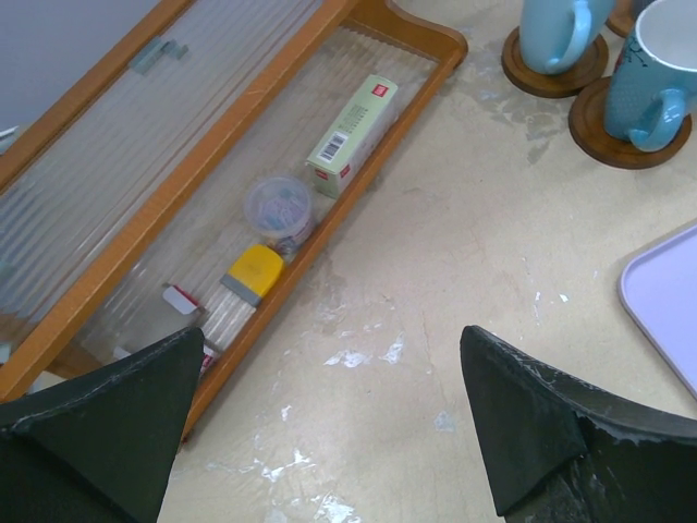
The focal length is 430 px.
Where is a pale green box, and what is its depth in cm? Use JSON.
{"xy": [359, 128], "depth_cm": 39.5}
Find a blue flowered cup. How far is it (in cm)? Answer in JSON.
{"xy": [651, 95], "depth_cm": 34.0}
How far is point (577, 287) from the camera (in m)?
0.37
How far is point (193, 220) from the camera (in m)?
0.45
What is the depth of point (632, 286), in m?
0.37
